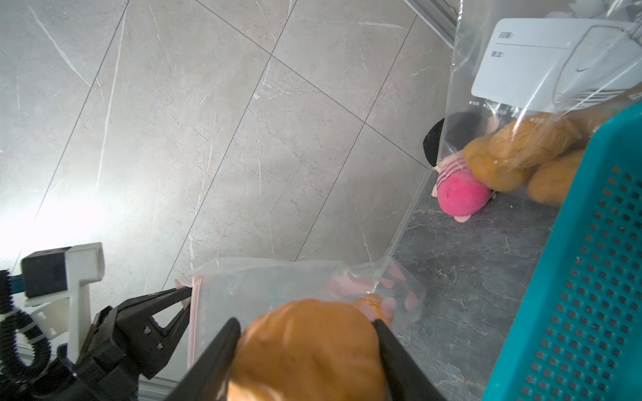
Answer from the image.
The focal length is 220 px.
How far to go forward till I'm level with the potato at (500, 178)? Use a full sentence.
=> In the pointing direction, the distance still to close between the jaws and the potato at (500, 178) is 0.221 m.
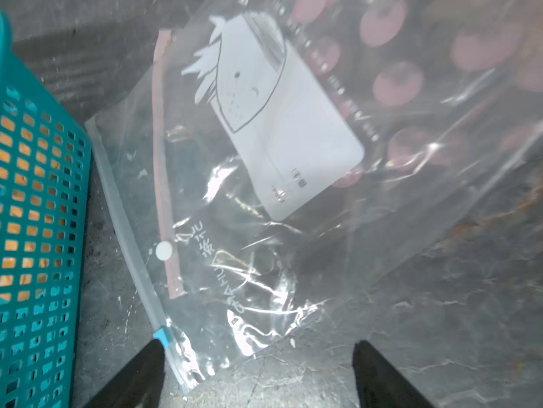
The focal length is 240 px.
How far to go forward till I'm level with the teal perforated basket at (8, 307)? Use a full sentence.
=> In the pointing direction, the distance still to close between the jaws and the teal perforated basket at (8, 307) is 0.049 m.
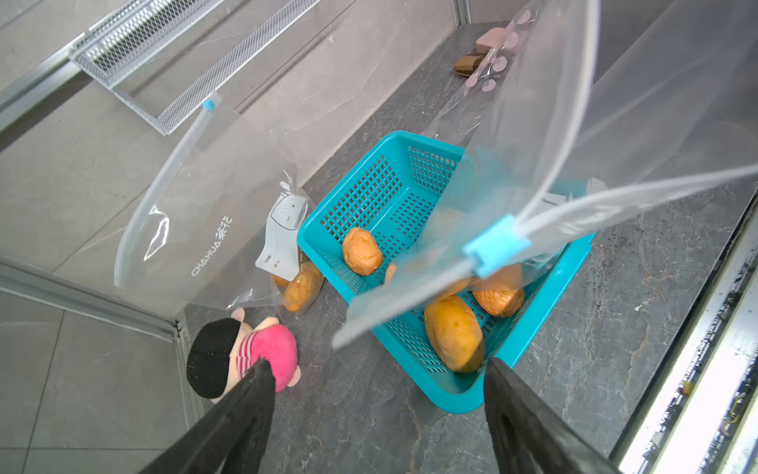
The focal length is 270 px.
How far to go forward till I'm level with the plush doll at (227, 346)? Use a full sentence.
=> In the pointing direction, the distance still to close between the jaws and the plush doll at (227, 346) is 0.232 m.
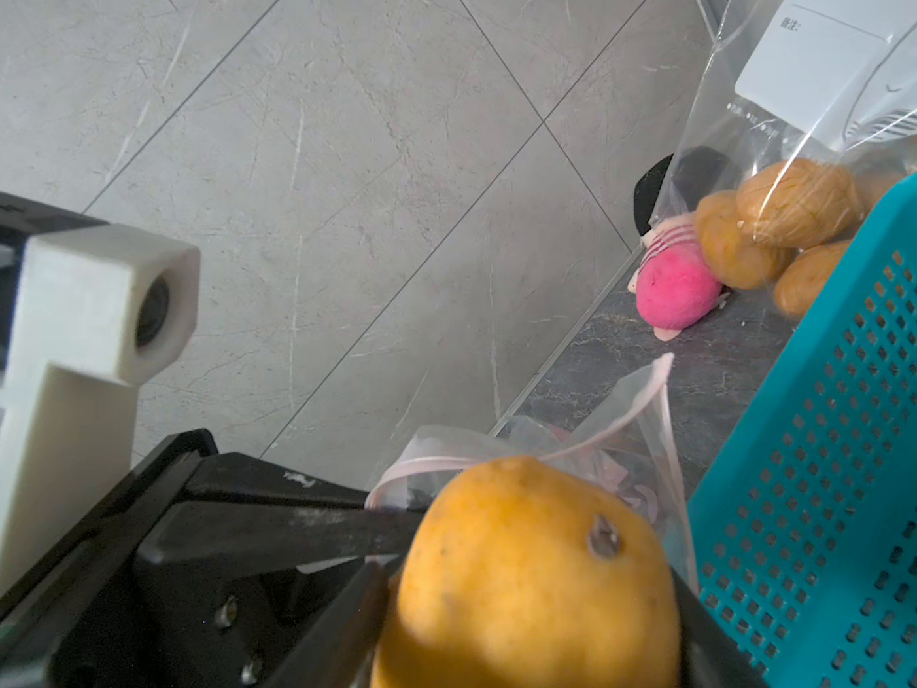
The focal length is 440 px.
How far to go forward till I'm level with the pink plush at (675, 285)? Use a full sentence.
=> In the pointing direction, the distance still to close between the jaws and the pink plush at (675, 285) is 0.305 m.
